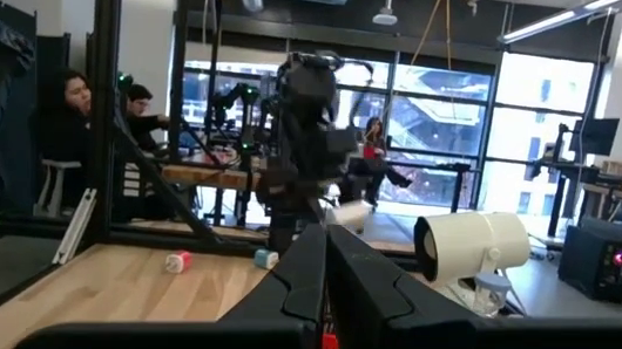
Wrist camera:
In this image, the depth of the spot at pixel (102, 74) is roughly 0.68 m.
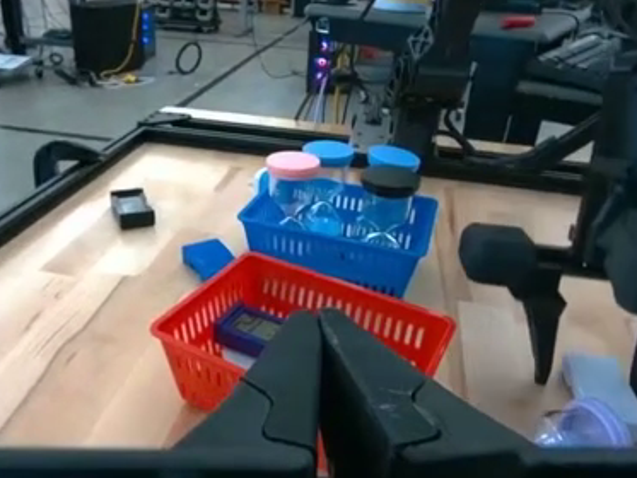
In this image, the depth of the spot at pixel (94, 127) is roughly 3.23 m.
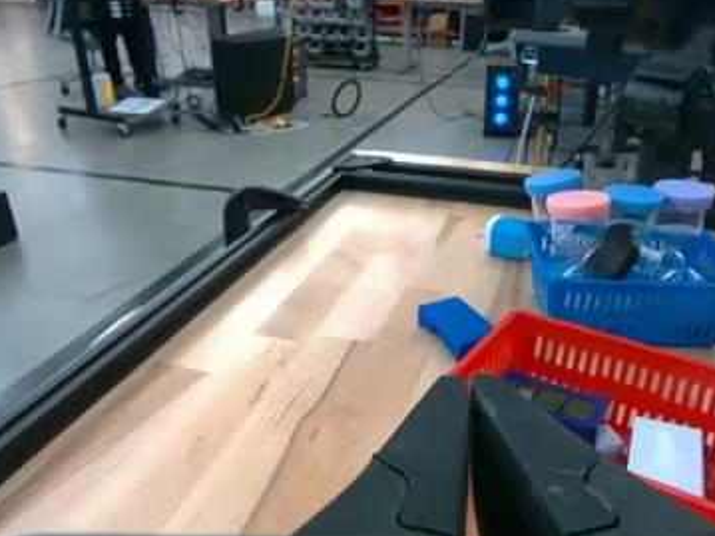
In this image, the depth of the spot at pixel (114, 190) is roughly 3.34 m.
